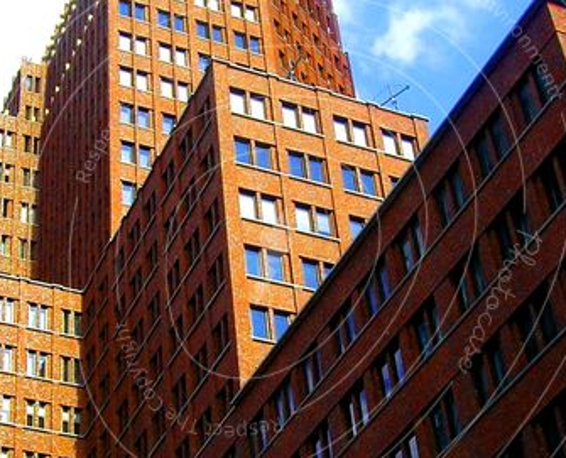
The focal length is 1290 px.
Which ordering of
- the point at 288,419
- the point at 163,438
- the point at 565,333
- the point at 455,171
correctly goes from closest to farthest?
1. the point at 565,333
2. the point at 455,171
3. the point at 288,419
4. the point at 163,438

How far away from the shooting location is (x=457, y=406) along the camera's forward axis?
48.8m

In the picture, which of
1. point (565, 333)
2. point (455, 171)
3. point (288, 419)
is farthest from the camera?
point (288, 419)

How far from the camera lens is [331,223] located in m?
79.8

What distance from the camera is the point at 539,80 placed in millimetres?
48612

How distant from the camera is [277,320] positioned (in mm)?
72886

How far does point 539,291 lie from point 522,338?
74.3 inches

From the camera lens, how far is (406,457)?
170ft

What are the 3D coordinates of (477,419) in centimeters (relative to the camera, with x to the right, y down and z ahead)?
(709, 696, 4689)

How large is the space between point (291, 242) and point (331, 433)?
21527 mm

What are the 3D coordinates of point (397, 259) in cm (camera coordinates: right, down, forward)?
(494, 132, 5566)

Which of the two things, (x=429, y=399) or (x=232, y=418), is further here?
(x=232, y=418)

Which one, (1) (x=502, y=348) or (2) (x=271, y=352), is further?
(2) (x=271, y=352)

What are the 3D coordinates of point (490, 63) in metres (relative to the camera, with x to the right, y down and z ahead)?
(8.11, -6.44, 51.03)

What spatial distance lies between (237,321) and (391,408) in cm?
1930

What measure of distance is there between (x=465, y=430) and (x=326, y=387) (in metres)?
12.3

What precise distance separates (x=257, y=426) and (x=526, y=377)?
2298 centimetres

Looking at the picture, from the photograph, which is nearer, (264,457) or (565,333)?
(565,333)

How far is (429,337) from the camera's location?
5195cm

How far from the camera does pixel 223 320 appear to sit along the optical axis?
2861 inches

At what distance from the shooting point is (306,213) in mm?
79579

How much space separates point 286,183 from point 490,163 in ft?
101

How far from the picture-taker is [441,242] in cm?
5227
